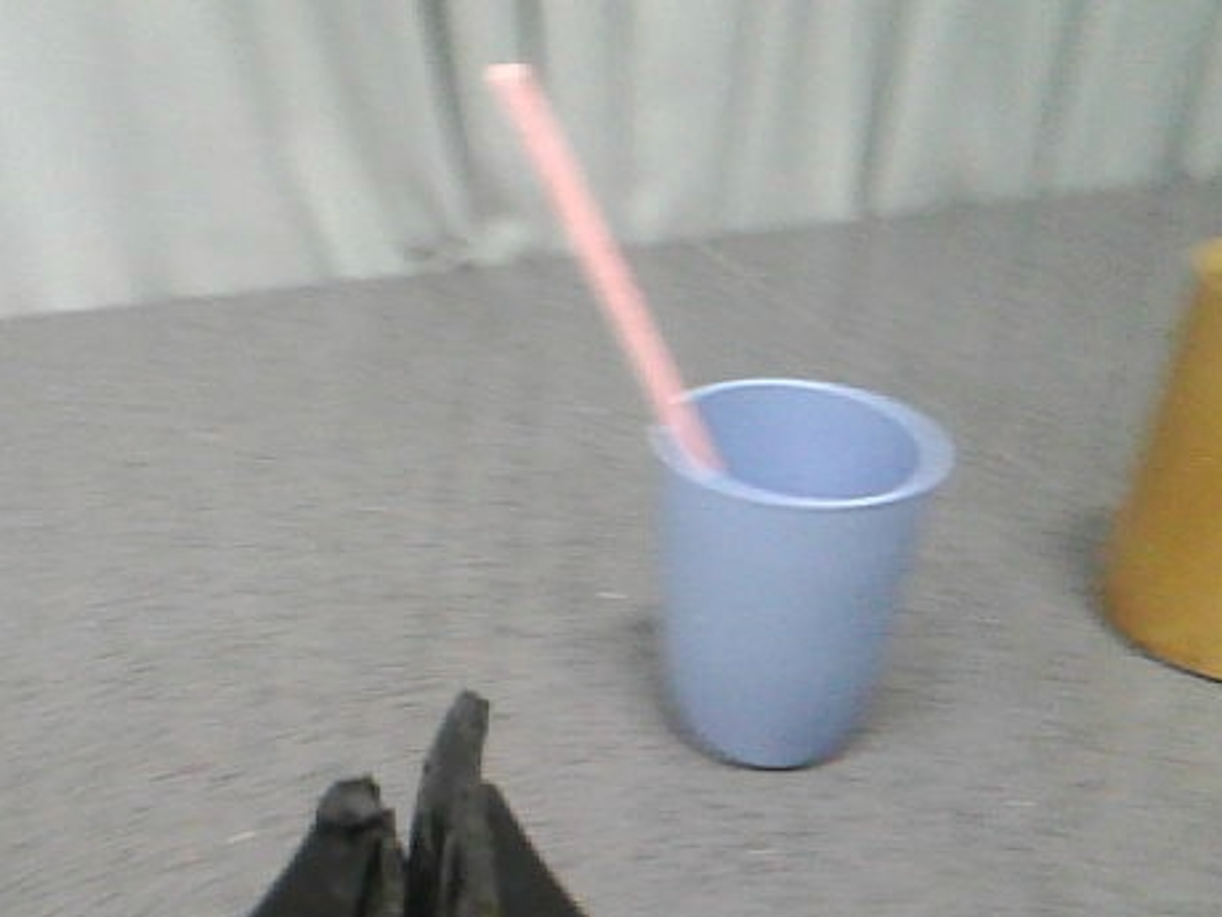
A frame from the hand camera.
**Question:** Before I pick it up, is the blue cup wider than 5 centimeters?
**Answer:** yes

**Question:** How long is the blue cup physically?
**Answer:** 12.0 centimeters

